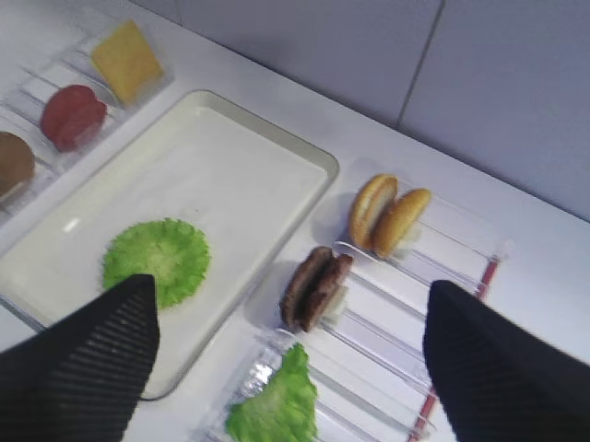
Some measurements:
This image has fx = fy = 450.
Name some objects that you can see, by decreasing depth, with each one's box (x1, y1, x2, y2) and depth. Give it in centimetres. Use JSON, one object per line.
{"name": "yellow cheese slice", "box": [91, 20, 163, 105], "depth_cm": 61.4}
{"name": "white cutting board", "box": [0, 91, 337, 398], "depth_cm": 60.5}
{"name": "yellow bread bun", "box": [0, 132, 35, 197], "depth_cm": 53.1}
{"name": "green lettuce leaf", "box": [103, 218, 210, 308], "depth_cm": 51.5}
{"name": "yellow bread bun", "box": [348, 174, 397, 250], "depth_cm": 50.1}
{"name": "yellow bread bun", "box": [372, 189, 431, 259], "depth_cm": 49.8}
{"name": "green lettuce leaf", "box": [226, 343, 317, 442], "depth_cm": 39.1}

